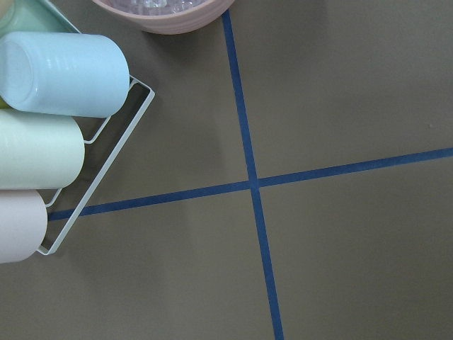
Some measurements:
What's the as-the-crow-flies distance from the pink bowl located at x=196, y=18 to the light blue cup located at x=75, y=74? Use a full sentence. A string stretched from the pink bowl located at x=196, y=18 to the light blue cup located at x=75, y=74 would measure 5.1 inches.
